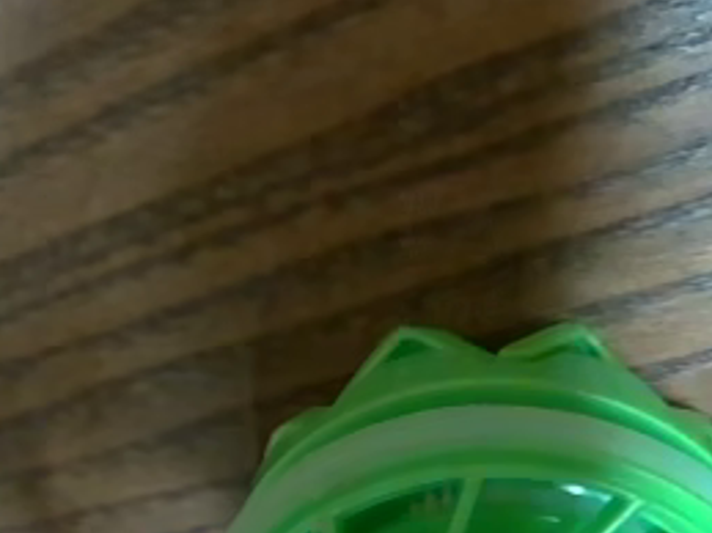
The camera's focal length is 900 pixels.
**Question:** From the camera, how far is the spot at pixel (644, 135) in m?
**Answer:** 0.078 meters

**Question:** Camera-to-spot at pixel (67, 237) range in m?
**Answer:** 0.089 meters

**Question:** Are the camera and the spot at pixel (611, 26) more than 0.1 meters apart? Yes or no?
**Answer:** no

